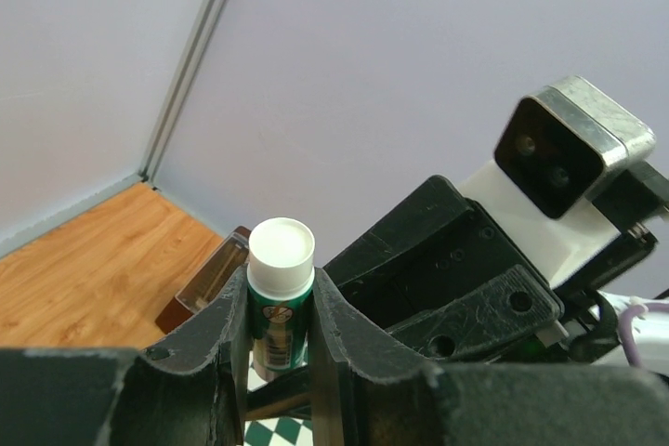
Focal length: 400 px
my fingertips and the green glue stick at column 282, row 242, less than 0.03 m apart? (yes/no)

No.

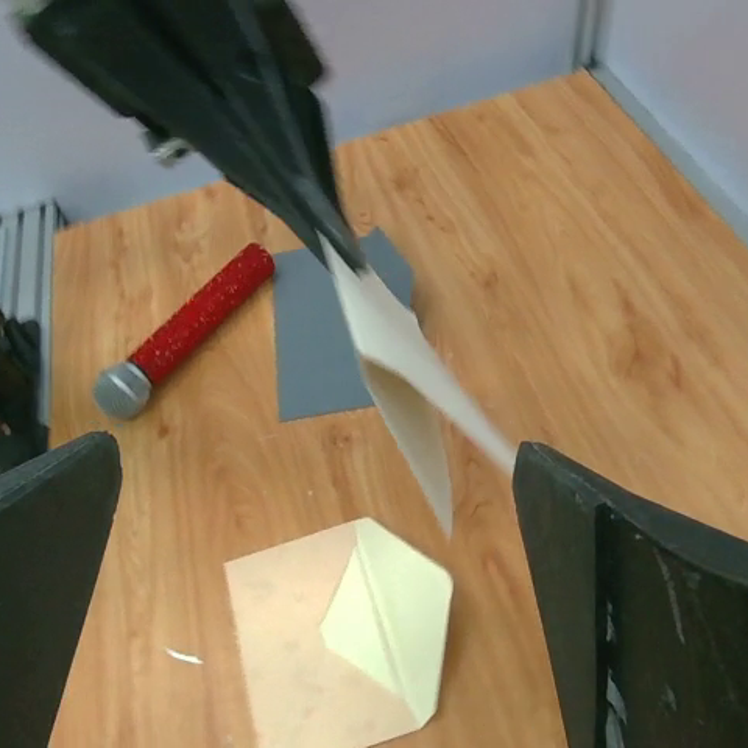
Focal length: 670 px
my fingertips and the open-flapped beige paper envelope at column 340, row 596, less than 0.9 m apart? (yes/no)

Yes.

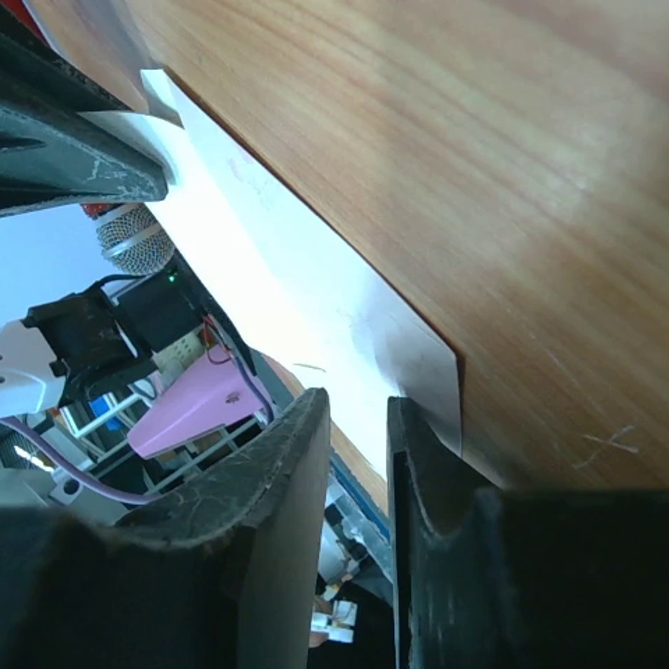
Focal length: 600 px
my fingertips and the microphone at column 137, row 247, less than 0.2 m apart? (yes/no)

No.

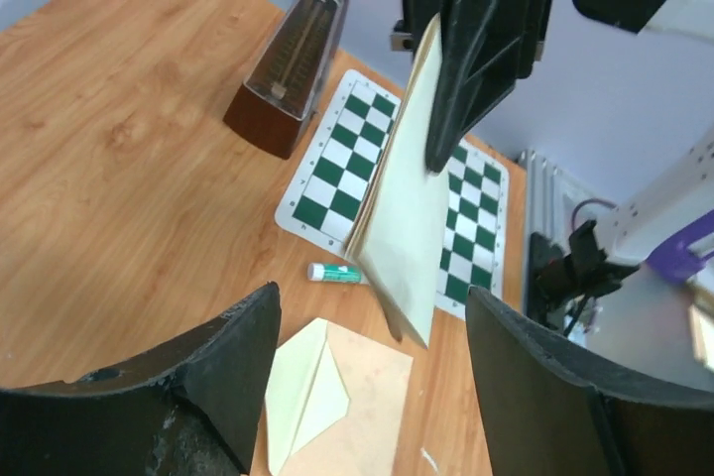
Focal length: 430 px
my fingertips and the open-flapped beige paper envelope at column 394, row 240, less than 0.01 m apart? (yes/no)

No.

